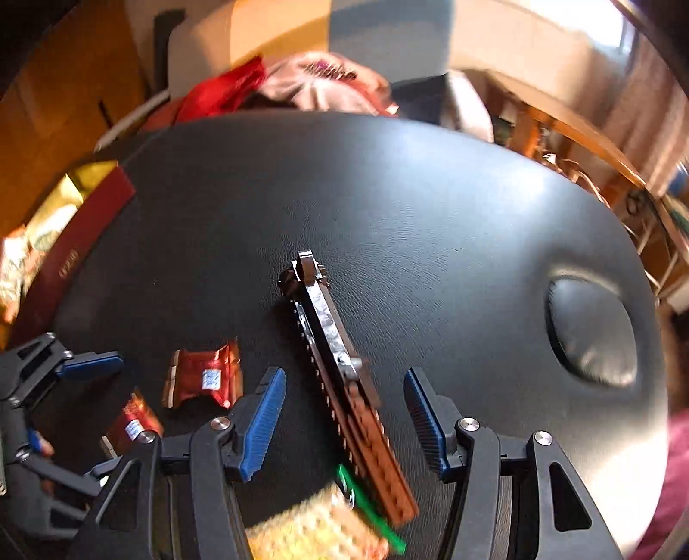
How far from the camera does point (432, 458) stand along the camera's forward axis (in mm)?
70

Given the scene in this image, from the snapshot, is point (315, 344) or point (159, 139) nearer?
point (315, 344)

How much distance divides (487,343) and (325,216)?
15.7 cm

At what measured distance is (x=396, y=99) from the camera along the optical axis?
63.9cm

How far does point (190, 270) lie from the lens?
0.187m

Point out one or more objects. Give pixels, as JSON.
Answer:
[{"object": "dark red box", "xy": [73, 259]}]

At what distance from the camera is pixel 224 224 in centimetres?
21.0

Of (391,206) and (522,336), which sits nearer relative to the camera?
(522,336)

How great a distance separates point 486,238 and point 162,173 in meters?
0.394

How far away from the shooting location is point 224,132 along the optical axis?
0.305 m

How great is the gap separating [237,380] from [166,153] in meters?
0.388

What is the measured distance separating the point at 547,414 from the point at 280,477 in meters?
0.180

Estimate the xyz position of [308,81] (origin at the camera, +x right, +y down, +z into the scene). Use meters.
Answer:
(-0.073, -0.446, 0.398)

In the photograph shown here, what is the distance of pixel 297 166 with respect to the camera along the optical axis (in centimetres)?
24.7

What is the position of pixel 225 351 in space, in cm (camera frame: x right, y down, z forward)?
(-6.8, 2.9, 13.9)

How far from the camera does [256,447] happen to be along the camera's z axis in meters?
0.071

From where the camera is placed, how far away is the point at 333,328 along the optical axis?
142 mm

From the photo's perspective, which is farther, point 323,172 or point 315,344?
point 323,172
